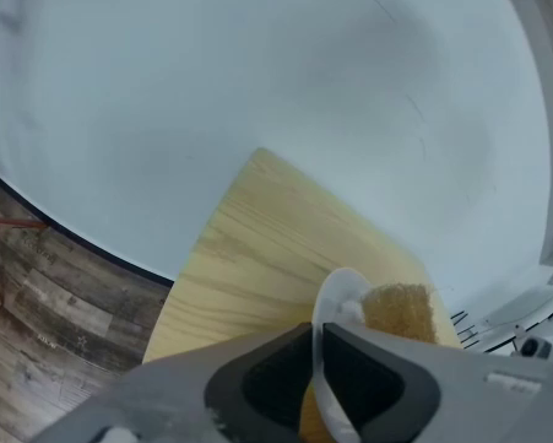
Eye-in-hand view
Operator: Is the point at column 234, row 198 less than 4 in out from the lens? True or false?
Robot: false
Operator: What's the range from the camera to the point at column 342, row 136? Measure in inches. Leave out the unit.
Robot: 11.8
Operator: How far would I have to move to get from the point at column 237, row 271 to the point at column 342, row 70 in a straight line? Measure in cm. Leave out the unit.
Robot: 31.6
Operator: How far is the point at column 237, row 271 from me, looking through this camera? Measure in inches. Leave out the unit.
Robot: 6.2
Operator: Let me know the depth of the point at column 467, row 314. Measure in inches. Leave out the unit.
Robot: 34.8
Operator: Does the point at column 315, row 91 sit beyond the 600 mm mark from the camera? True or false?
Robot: false
